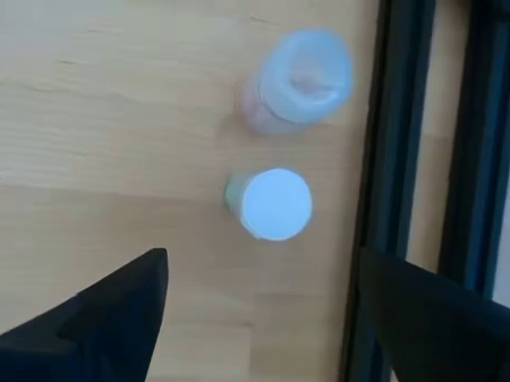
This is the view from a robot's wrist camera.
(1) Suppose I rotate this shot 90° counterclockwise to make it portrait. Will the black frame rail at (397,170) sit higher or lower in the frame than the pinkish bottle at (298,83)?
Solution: higher
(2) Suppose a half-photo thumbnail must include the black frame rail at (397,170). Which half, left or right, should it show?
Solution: right
